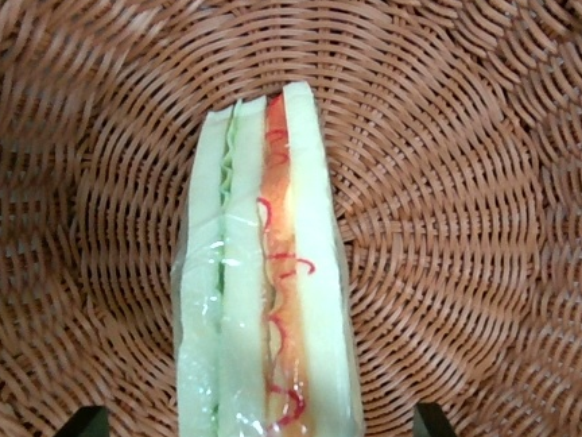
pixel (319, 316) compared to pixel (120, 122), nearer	pixel (319, 316)
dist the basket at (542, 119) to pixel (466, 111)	3 cm
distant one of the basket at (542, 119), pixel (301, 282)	the basket at (542, 119)
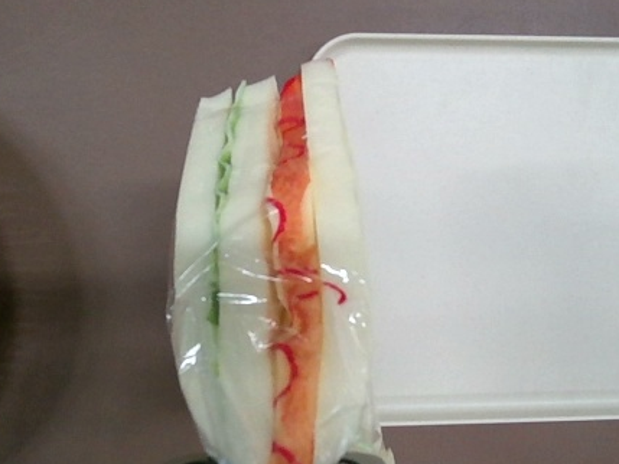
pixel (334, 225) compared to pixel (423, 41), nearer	pixel (334, 225)
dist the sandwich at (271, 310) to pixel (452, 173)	27 cm
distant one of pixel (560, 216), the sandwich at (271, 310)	pixel (560, 216)
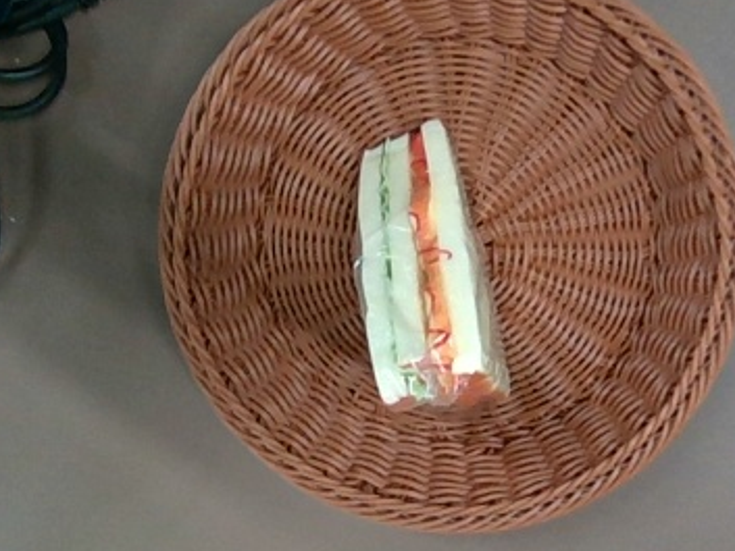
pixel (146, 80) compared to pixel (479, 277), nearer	pixel (479, 277)
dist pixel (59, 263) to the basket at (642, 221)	34 cm
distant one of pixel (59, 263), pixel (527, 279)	pixel (59, 263)
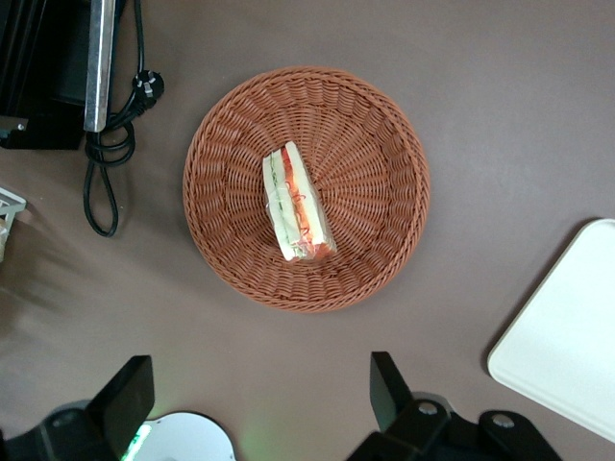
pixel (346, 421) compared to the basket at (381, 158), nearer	the basket at (381, 158)
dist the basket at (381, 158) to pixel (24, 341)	61 cm
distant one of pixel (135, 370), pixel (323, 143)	pixel (323, 143)
